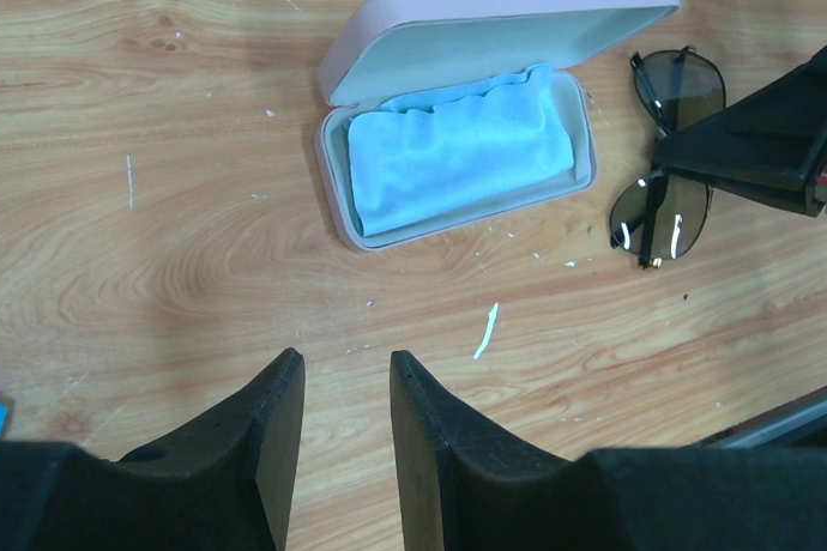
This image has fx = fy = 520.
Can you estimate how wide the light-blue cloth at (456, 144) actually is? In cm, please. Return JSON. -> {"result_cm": 5.9}
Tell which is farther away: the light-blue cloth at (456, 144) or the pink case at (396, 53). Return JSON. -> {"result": "light-blue cloth"}
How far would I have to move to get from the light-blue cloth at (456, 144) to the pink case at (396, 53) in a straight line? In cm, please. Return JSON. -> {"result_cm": 6.7}
